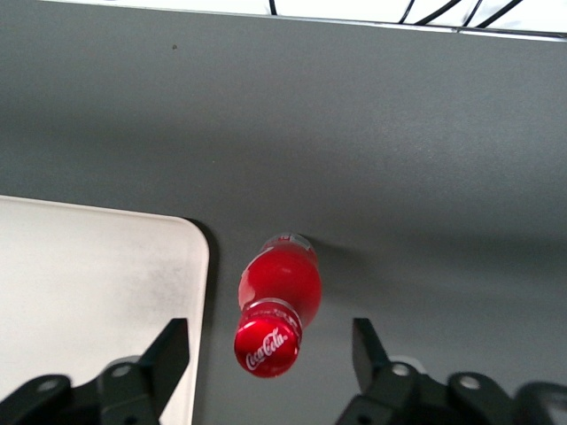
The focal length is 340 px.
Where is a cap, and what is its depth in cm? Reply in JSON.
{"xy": [268, 332], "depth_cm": 13.4}
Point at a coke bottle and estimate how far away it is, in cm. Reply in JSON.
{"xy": [280, 282], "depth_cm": 17.3}
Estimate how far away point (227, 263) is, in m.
0.32
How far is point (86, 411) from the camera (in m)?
0.09
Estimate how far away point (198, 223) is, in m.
0.31
